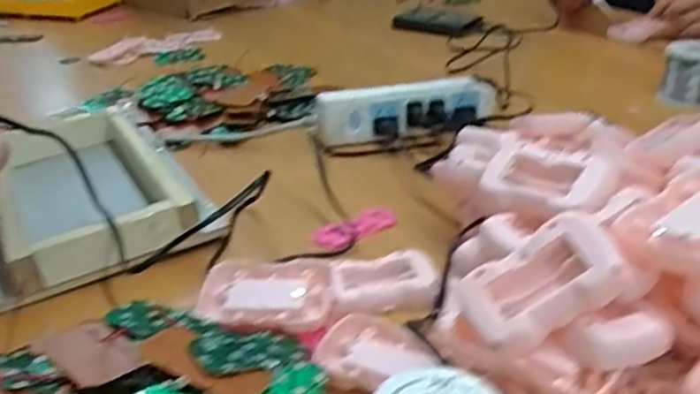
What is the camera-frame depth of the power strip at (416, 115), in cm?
71.0
